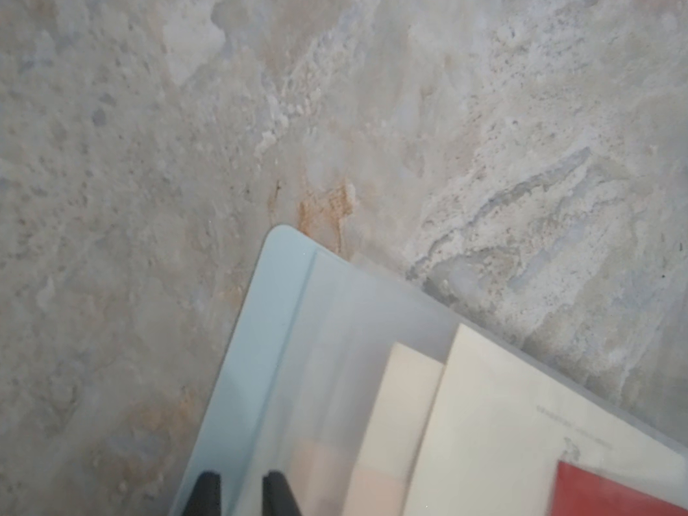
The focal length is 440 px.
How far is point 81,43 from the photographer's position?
73 millimetres

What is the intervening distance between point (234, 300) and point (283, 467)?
0.040 metres

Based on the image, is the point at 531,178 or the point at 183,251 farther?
the point at 531,178

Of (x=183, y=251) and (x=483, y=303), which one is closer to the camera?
(x=183, y=251)

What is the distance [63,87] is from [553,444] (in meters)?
0.175

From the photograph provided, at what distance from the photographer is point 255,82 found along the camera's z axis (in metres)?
0.100

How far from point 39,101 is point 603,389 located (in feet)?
0.826

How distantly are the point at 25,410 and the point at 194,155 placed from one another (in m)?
0.057

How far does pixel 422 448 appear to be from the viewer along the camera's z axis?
0.129 m

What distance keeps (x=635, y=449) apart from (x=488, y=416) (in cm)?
9.3

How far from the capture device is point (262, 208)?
0.335 ft

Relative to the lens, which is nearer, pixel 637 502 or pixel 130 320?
pixel 130 320

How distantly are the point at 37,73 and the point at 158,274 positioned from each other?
4.2 cm

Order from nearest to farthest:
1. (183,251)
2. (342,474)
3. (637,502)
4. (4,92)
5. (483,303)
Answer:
(4,92) < (183,251) < (342,474) < (483,303) < (637,502)

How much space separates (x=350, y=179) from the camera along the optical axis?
0.122 metres

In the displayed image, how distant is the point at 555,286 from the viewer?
0.202 metres

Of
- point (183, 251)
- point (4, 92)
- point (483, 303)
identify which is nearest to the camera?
point (4, 92)

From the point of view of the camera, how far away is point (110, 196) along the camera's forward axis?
0.077 metres

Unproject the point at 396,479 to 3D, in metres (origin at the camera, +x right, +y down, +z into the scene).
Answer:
(0.012, 0.055, 0.124)

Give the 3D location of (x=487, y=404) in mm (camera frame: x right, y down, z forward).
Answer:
(40, 41, 145)

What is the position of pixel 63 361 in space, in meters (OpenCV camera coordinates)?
(-0.053, 0.019, 0.073)

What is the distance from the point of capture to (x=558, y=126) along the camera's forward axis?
0.200 meters

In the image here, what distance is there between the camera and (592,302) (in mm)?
225
